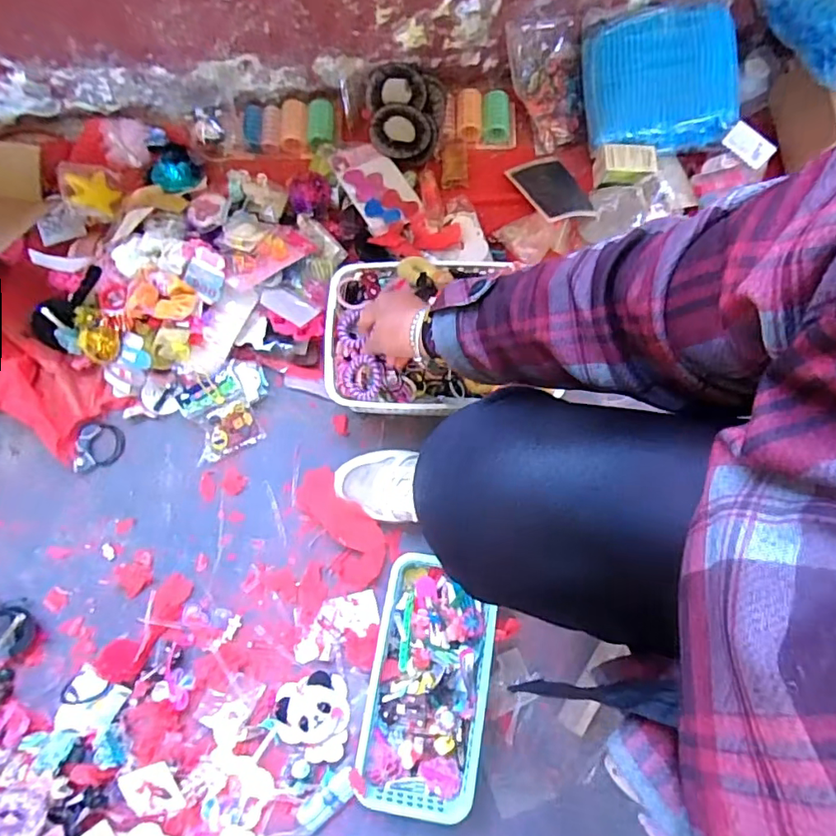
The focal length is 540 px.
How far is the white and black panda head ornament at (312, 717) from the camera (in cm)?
62.4
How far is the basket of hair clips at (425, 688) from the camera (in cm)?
62.6
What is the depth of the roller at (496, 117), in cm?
86.5
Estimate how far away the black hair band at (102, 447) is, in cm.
71.5
